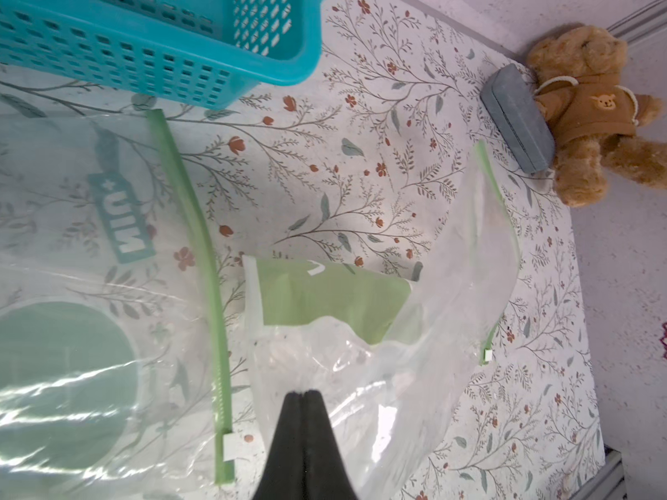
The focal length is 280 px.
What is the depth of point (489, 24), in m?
0.483
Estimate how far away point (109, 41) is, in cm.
14.8
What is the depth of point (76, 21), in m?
0.123
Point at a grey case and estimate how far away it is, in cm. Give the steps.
Pixel: (517, 116)
Endpoints: (494, 73), (551, 171)
Size in the image = sqrt((551 - 494)**2 + (171 - 73)**2) = 113 px
Real size ~ 17.4 cm
Distance from the camera = focal length * real size / size in the image = 280 * 17.4 / 113 = 43.1 cm
